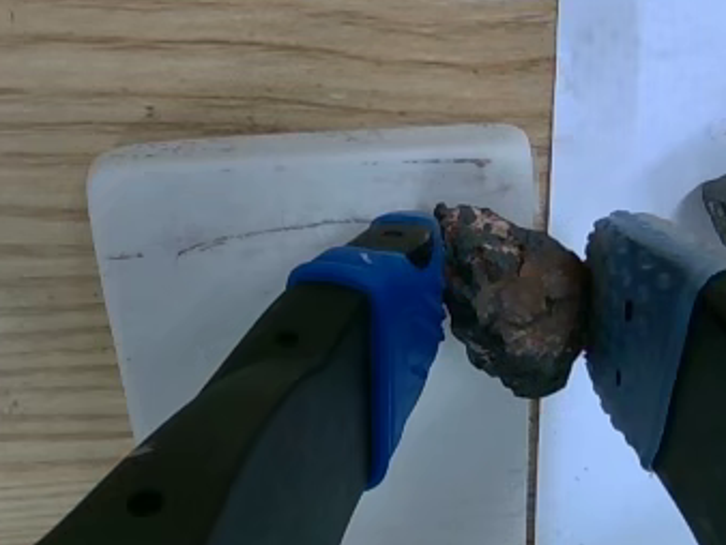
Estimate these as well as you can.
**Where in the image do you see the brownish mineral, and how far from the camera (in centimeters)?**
(512, 299), 12.7 centimetres

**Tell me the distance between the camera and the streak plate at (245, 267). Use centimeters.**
Close to 12.1 centimetres.

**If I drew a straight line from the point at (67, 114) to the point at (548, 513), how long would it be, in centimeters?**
Somewhere around 10.8 centimetres.

